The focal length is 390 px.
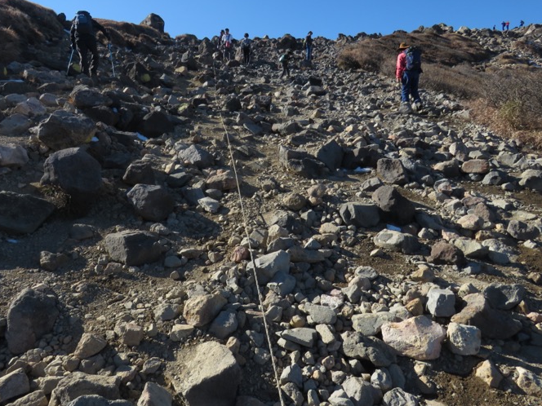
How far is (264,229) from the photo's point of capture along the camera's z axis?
465 cm

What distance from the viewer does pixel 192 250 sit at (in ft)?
13.7

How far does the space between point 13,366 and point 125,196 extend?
2.52 meters

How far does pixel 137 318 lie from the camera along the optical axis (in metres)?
3.27

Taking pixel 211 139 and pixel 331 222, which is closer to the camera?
pixel 331 222

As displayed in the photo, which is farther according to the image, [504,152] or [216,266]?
[504,152]

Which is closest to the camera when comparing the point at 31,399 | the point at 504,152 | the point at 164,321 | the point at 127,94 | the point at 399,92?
the point at 31,399

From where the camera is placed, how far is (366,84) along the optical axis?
49.1 feet

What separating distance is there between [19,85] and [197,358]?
829cm

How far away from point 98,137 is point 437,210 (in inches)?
204

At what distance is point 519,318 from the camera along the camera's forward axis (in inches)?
134

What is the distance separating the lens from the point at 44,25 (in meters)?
19.5

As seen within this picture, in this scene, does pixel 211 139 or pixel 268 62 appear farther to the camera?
pixel 268 62

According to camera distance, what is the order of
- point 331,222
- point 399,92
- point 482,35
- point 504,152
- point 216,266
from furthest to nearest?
point 482,35, point 399,92, point 504,152, point 331,222, point 216,266

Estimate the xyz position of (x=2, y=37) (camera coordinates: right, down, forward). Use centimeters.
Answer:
(-881, -544, 1238)

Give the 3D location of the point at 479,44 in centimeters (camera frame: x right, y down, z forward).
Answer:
(1825, -1393, 3484)

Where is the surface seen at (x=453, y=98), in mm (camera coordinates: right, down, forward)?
(5669, -3270, 12372)

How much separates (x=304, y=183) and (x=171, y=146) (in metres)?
2.65

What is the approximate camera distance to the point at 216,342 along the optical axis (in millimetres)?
3029

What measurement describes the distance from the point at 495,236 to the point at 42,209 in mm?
5226

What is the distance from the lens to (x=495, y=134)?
8.79 meters

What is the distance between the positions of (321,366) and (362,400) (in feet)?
1.22

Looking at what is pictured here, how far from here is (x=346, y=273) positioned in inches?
160
